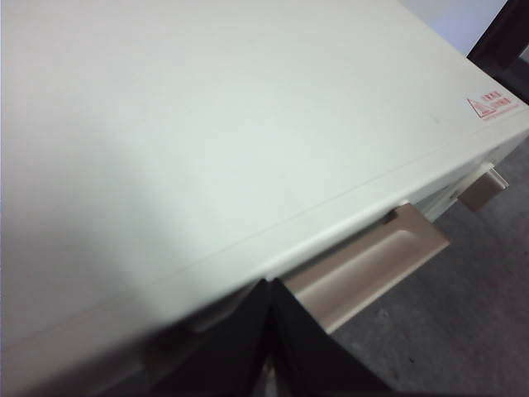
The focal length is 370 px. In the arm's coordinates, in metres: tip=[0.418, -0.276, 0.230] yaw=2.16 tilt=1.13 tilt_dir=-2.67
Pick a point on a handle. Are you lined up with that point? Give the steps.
Handle: pixel (372, 265)
Where the gripper would land if it went straight down: (273, 289)
Error right in the image ≈ 0.042 m
Error up in the image ≈ 0.019 m
Image right, in the arm's axes = (cos(yaw), sin(yaw)) = (cos(2.16), sin(2.16)) = (-0.556, 0.831)
Image up, in the arm's axes = (-sin(yaw), cos(yaw)) = (-0.831, -0.556)
Move = error right × image right + error up × image up = 0.042 × (-0.556, 0.831) + 0.019 × (-0.831, -0.556) = (-0.039, 0.024) m
New position = tip + move = (0.418, -0.276) + (-0.039, 0.024) = (0.379, -0.252) m
Distance to move = √((-0.039)² + 0.024²) = 0.046 m
Lined up (within 0.02 m)? 0.046 ≥ 0.02, so no
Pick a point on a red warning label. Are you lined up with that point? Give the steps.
Red warning label: pixel (493, 103)
Where the gripper would land if it went straight down: (273, 289)
Error right in the image ≈ 0.137 m
Error up in the image ≈ 0.138 m
Image right, in the arm's axes = (cos(yaw), sin(yaw)) = (cos(2.16), sin(2.16)) = (-0.556, 0.831)
Image up, in the arm's axes = (-sin(yaw), cos(yaw)) = (-0.831, -0.556)
Move = error right × image right + error up × image up = 0.137 × (-0.556, 0.831) + 0.138 × (-0.831, -0.556) = (-0.191, 0.037) m
New position = tip + move = (0.418, -0.276) + (-0.191, 0.037) = (0.227, -0.239) m
Distance to move = √((-0.191)² + 0.037²) = 0.195 m
Lined up (within 0.02 m)? 0.195 ≥ 0.02, so no
